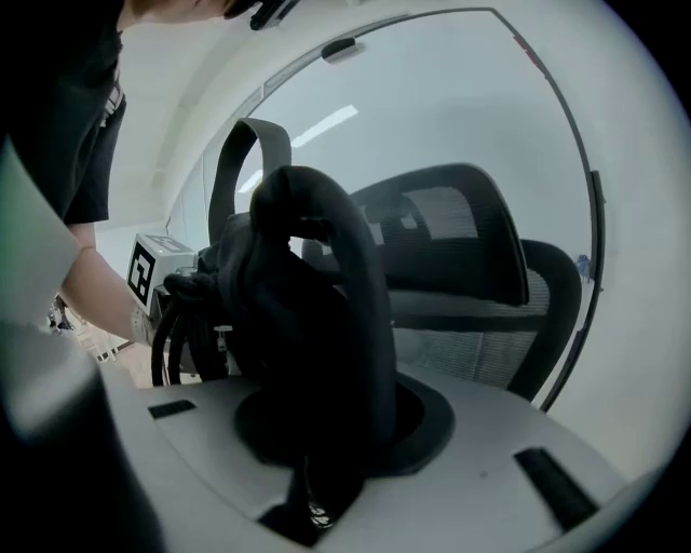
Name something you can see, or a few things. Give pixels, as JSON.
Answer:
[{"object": "chair", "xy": [454, 248]}, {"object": "bag", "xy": [313, 325]}]

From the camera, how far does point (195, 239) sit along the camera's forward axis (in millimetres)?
1723
